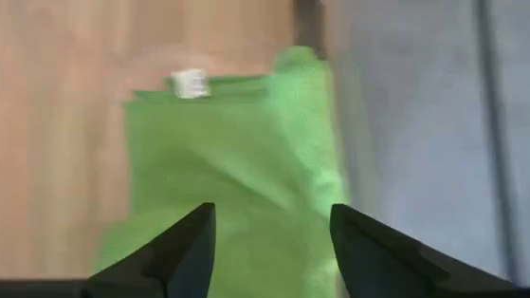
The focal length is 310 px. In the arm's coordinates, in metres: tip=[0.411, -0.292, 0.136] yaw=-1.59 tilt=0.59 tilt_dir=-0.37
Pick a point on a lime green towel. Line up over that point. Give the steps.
Lime green towel: at (229, 171)
Going straight down, the gripper lands at: (213, 227)
Offset right in the picture ≈ 0.011 m
Offset up in the picture ≈ 0.045 m
Picture right, in the arm's axes = (cos(yaw), sin(yaw)) = (cos(-1.59), sin(-1.59)) = (-0.019, -1.000)
Picture up, in the arm's axes = (-sin(yaw), cos(yaw)) = (1.000, -0.019)
Move = offset right · picture right + offset up · picture up = 0.011 · (-0.019, -1.000) + 0.045 · (1.000, -0.019) = (0.045, -0.012) m
Target = tip + move = (0.411, -0.292) + (0.045, -0.012) = (0.456, -0.304) m
Length of the move = √(0.045² + (-0.012)²) = 0.047 m
Lined up to begin with (within 0.02 m)? 0.047 ≥ 0.02, so no
